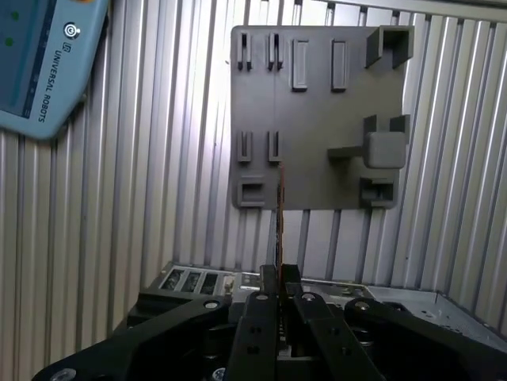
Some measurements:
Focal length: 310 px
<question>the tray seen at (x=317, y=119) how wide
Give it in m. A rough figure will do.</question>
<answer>Roughly 0.20 meters.</answer>
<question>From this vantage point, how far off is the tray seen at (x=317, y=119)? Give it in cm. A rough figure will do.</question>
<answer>Its depth is about 37 centimeters.</answer>
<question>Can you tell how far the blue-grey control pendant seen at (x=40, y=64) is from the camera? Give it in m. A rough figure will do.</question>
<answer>Looks like 0.33 meters.</answer>
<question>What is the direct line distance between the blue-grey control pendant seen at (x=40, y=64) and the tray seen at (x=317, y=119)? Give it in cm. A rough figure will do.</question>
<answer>It comes to 31 centimeters.</answer>
